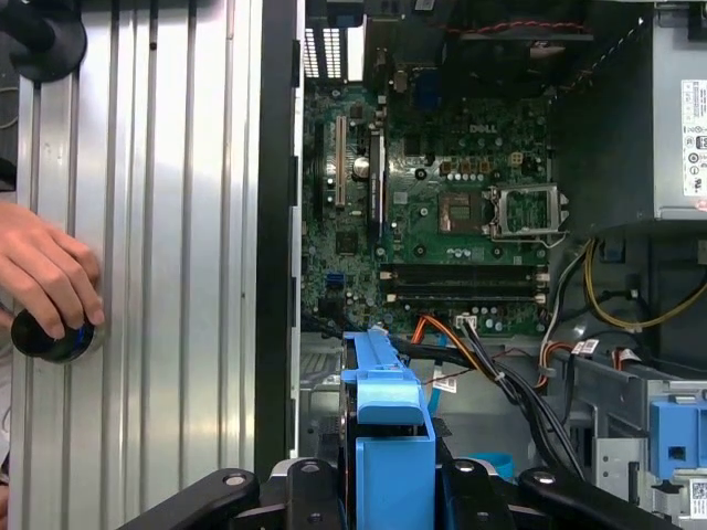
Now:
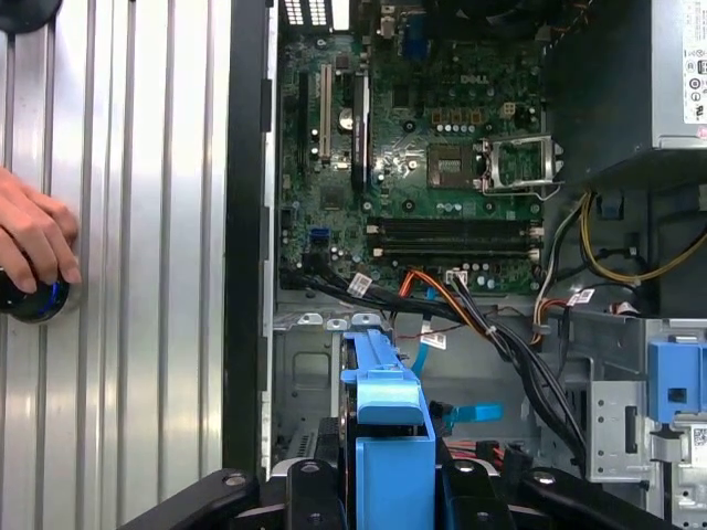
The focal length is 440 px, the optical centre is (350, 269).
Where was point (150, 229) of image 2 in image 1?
[171, 270]
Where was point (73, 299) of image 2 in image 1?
[97, 338]
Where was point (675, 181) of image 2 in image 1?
[675, 234]
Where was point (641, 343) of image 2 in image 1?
[643, 402]
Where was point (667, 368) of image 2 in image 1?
[668, 427]
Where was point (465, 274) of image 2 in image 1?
[474, 319]
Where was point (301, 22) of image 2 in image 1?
[316, 75]
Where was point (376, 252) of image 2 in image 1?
[389, 297]
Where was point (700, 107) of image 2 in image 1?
[699, 180]
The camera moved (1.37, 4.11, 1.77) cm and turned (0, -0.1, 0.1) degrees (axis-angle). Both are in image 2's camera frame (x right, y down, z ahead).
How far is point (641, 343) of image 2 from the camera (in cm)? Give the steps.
Match in image 1: (643, 402)
Lens distortion: small
Corrected for the turn = (643, 402) rotated by (0, 0.1, -0.1) degrees = (644, 402)
Parallax in y = 402 - 343 = 59 px
Pixels from centre = 402 - 269 = 133 px
Depth = (focal length × move down - pixels from centre × move ahead) / parallax = (440 × 4.11 - 133 × 1.77) / 59 = (1808.4 - 235.41) / 59 = 1572.99 / 59 = 26.7 cm
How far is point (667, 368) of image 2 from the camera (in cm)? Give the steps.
Match in image 1: (668, 427)
Lens distortion: small
Corrected for the turn = (668, 427) rotated by (0, 0.1, -0.1) degrees = (669, 427)
Parallax in y = 427 - 368 = 59 px
Pixels from centre = 427 - 269 = 158 px
Depth = (focal length × move down - pixels from centre × move ahead) / parallax = (440 × 4.11 - 158 × 1.77) / 59 = (1808.4 - 279.66) / 59 = 1528.74 / 59 = 25.9 cm
